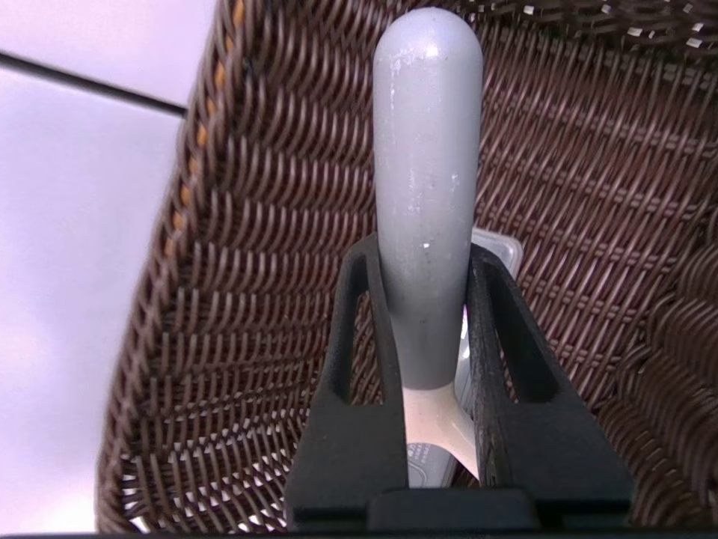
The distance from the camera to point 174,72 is 6.4in.
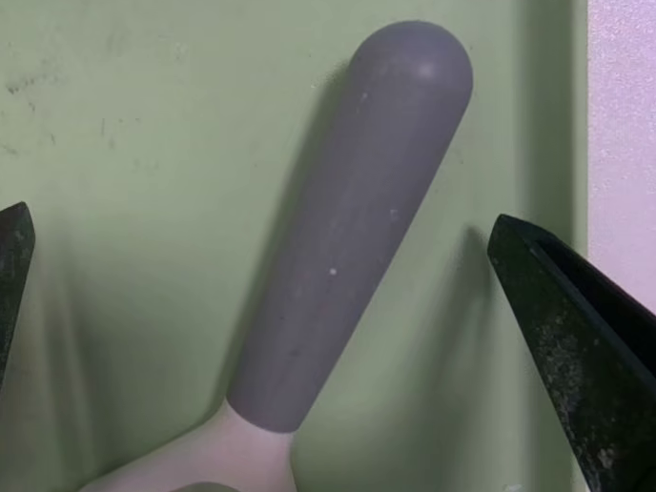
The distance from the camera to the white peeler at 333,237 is 4.7in.
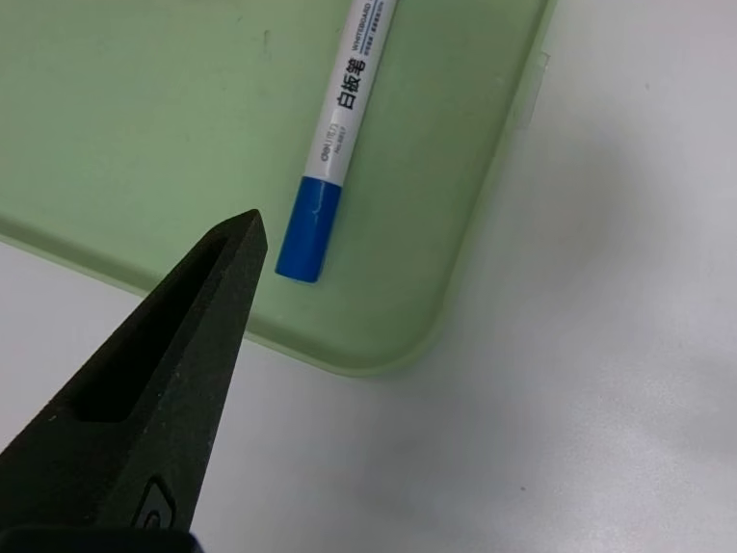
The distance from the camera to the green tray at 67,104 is 11.1in.
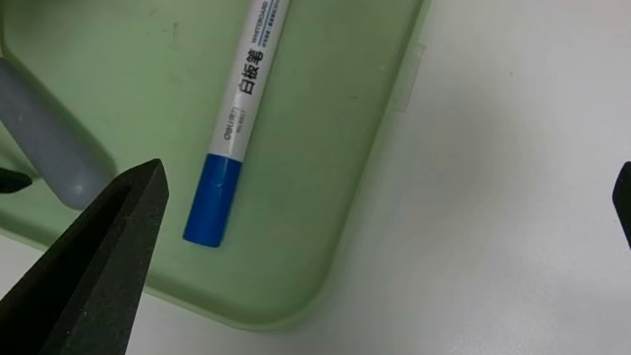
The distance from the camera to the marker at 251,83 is 9.9in.
